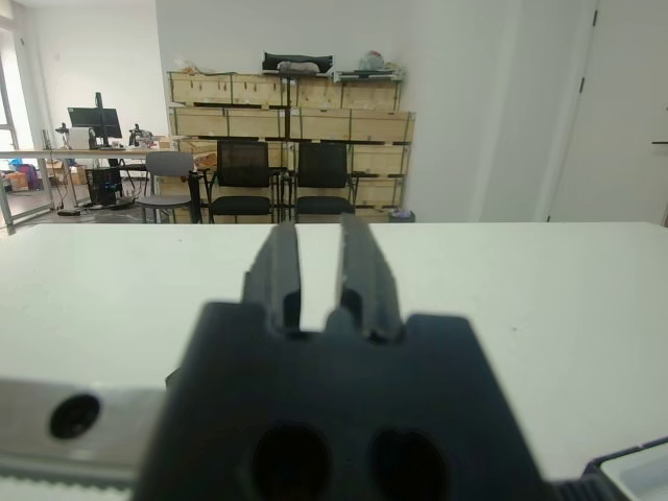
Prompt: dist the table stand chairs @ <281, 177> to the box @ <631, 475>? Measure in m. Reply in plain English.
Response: It's about 2.60 meters.

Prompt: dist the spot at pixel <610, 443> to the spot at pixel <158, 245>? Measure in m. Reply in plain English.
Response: It's about 0.56 meters.

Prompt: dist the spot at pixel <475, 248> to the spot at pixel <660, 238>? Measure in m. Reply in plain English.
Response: It's about 0.46 meters.

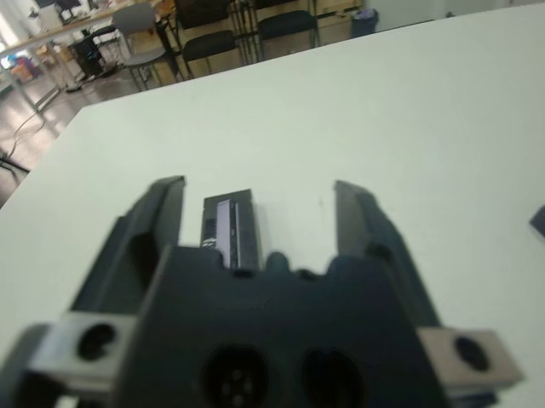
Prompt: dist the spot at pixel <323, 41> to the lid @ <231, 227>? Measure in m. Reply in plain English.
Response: It's about 2.79 meters.

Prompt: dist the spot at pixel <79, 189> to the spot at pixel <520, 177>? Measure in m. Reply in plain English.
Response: It's about 0.55 meters.

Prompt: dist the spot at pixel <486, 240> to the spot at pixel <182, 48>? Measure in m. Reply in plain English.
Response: It's about 2.46 meters.

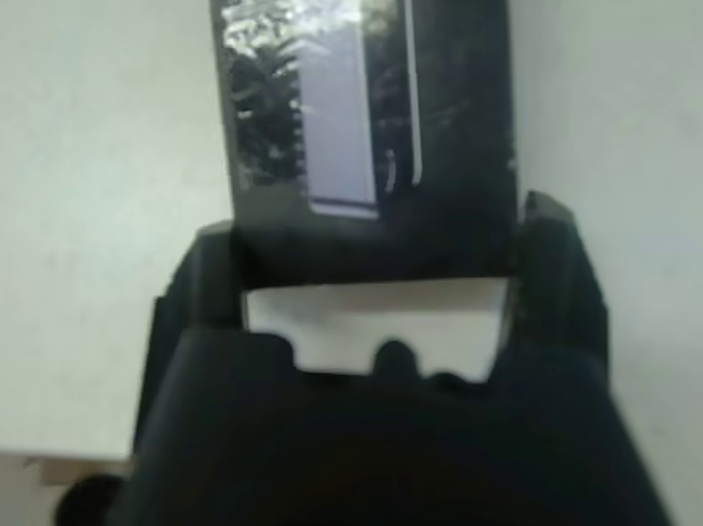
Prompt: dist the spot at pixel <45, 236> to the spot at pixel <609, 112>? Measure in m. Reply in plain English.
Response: It's about 0.15 meters.

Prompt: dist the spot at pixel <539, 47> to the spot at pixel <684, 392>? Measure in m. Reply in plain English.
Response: It's about 0.09 meters.

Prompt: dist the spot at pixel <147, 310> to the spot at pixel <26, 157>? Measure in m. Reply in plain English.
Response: It's about 0.06 meters.

